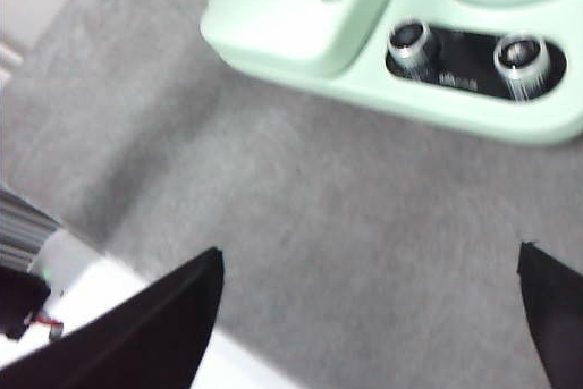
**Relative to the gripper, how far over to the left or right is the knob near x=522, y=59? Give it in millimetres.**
right: 97

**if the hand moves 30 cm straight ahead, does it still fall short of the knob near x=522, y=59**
no

